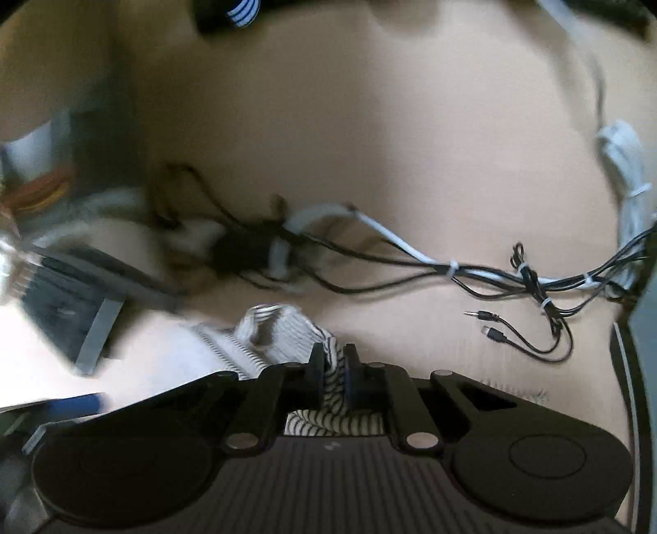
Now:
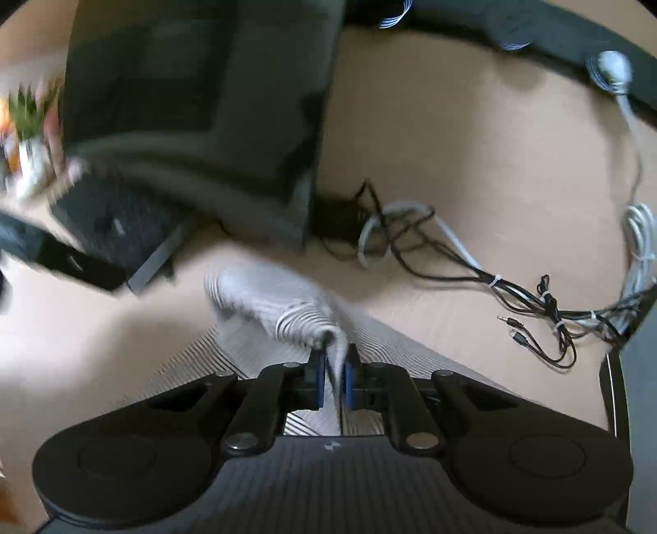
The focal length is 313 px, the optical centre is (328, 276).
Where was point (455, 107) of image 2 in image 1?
[346, 79]
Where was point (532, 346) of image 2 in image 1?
[512, 341]
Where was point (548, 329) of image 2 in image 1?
[534, 309]
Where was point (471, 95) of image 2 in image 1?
[360, 60]
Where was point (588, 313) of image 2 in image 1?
[581, 278]
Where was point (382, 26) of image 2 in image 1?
[239, 22]
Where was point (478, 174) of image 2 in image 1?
[398, 148]
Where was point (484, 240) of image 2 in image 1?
[429, 223]
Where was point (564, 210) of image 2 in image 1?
[517, 160]
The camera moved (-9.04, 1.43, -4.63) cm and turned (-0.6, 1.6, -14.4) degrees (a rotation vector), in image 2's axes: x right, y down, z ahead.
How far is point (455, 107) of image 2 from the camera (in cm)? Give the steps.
In image 1: (346, 79)
Lens distortion: too large to triangulate
Depth ≈ 30.3 cm
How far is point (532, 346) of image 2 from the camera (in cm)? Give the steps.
In image 1: (512, 341)
Lens distortion: too large to triangulate
Depth ≈ 29.2 cm
